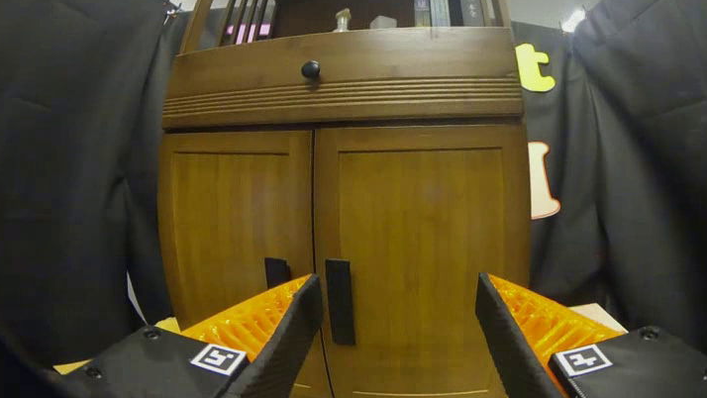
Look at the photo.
Operator: What depth does the camera see the spot at pixel <537, 268> at (centimeters)? Format: JSON
Robot: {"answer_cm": 102.5}
Operator: What depth does the camera see the small dark round knob near <310, 69> at (centimeters)? Format: JSON
Robot: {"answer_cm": 38.0}
Operator: What depth does the camera see the wooden double-door shoe cabinet near <346, 217> at (centimeters)? Format: JSON
Robot: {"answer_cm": 39.7}
